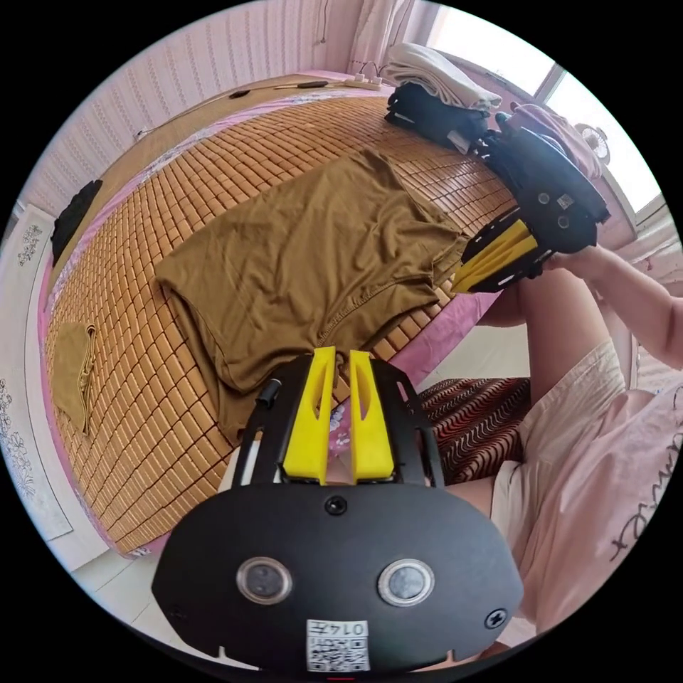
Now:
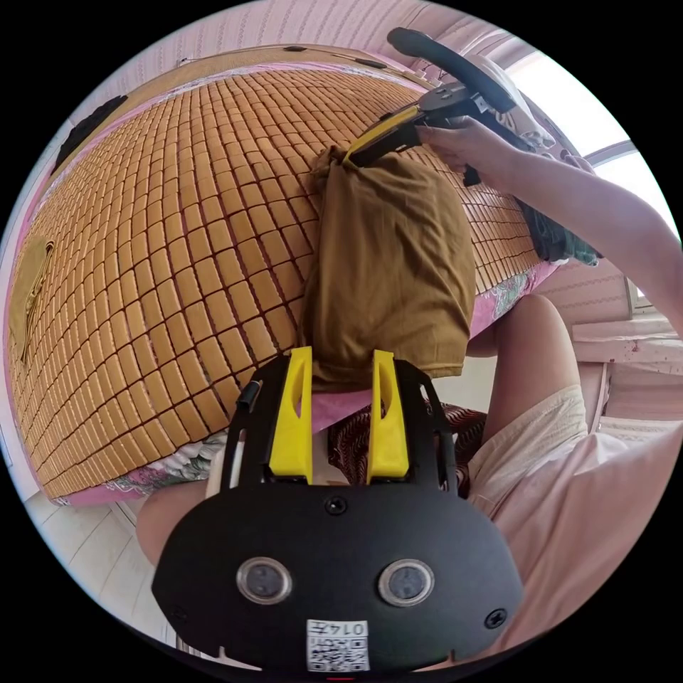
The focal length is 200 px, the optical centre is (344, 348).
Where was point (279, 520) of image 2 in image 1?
on the gripper
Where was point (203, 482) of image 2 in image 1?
hidden
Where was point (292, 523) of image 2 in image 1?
on the gripper
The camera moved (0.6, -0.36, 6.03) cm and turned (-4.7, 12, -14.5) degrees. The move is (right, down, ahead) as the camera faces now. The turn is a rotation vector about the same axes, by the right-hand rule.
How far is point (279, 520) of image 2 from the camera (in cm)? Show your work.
Match in image 1: it moves with the camera, so can't triangulate
Depth ≈ 4.1 cm
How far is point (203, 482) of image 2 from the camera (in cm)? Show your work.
Match in image 1: hidden, so can't triangulate
Depth ≈ 18.8 cm
